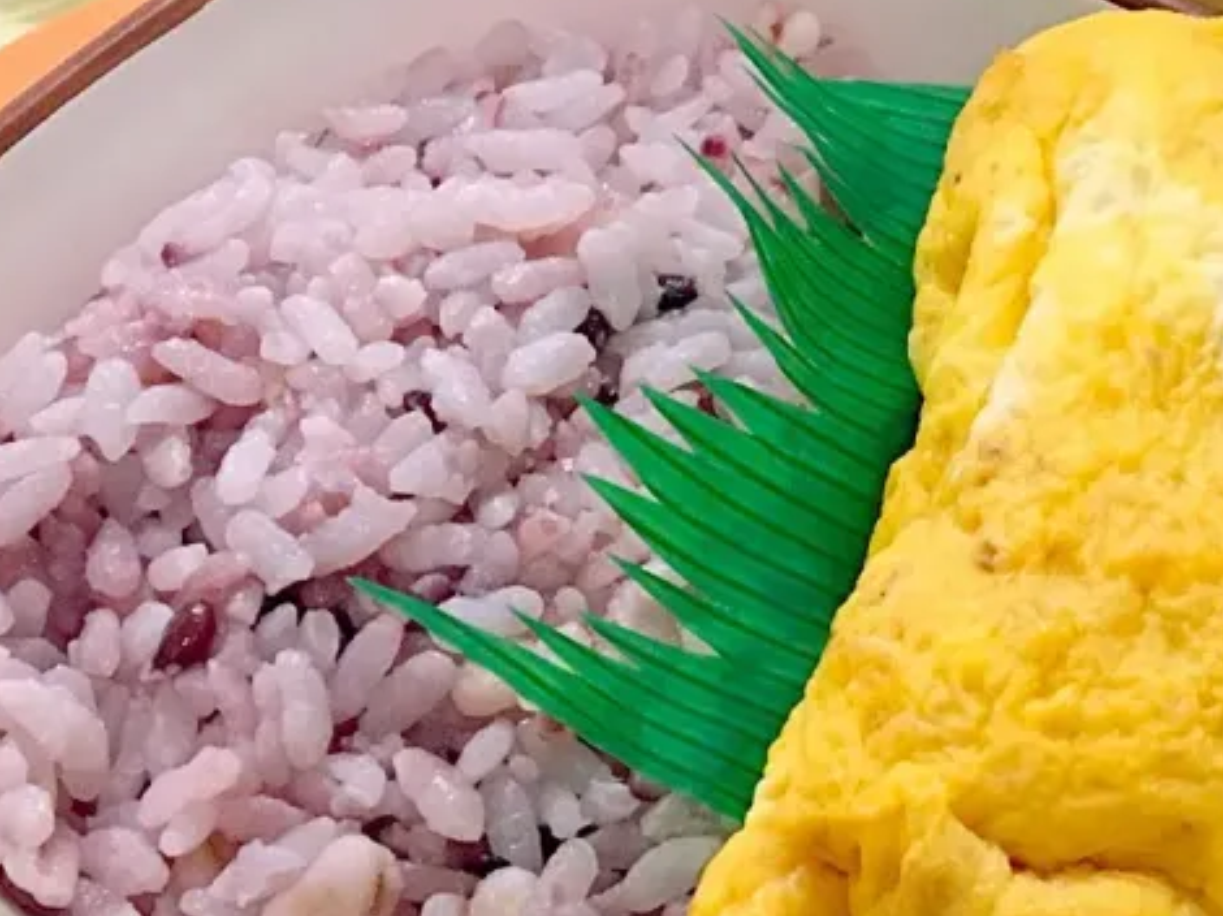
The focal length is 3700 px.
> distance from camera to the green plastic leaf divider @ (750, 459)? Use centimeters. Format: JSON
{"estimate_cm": 30.8}
